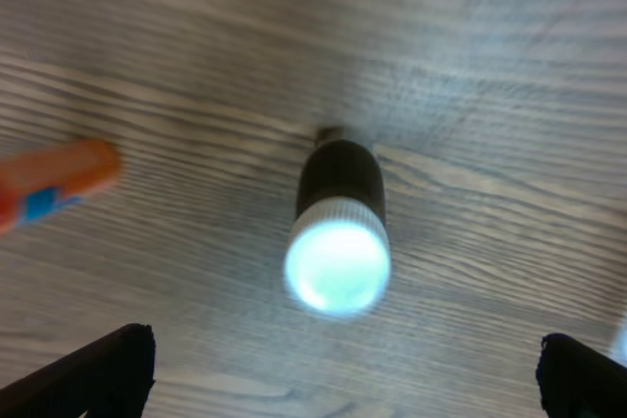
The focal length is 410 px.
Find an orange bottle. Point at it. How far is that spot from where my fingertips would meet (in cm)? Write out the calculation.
Where the fingertips would meet: at (341, 348), depth: about 9.5 cm
Orange bottle: at (4, 192), depth: about 14.6 cm
Forward = object depth - fingertip depth = 14.6 - 9.5 = 5.1 cm
Right of the fingertips: about -12.4 cm
Down from the fingertips: about -3.8 cm
Distance = sqrt(forward^2 + right^2 + down^2) = sqrt(5.1^2 + (-12.4)^2 + (-3.8)^2) = 13.9 cm
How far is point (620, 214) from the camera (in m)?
0.22
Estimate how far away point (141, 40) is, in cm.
19.6
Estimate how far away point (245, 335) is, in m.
0.24
